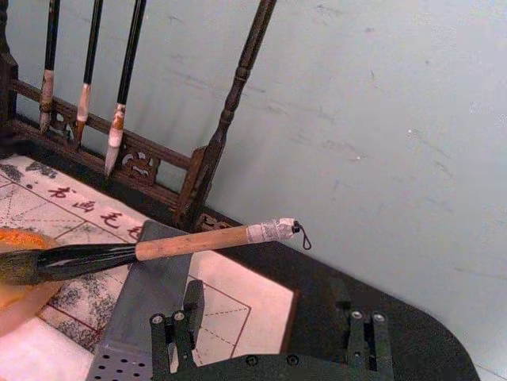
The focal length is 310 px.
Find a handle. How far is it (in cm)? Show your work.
Location: (275, 229)
Edge pixels: (136, 251), (294, 227)
Size in the image = √((294 - 136)² + (251 - 227)²) = 160 px
Physical size ≈ 11.3 cm
Depth = focal length · physical size / size in the image = 310 · 11.3 / 160 = 21.9 cm
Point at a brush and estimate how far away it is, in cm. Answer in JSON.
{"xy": [64, 262], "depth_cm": 22.7}
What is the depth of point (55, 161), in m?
0.420
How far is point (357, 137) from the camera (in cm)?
37.9
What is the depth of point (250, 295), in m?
0.333
